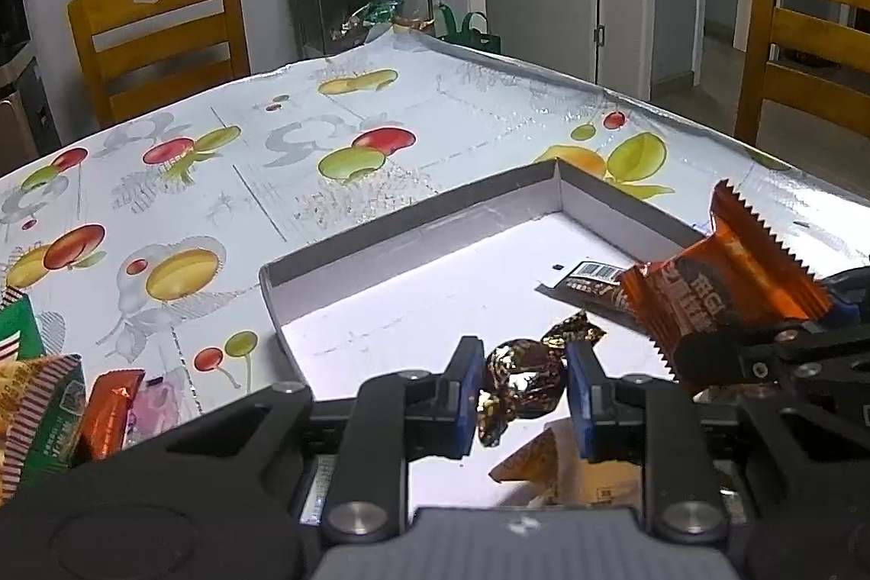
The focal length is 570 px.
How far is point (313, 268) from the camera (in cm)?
27.8
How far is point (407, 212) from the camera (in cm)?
30.7
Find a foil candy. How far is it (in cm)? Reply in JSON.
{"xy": [524, 380], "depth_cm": 13.7}
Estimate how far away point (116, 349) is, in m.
0.26
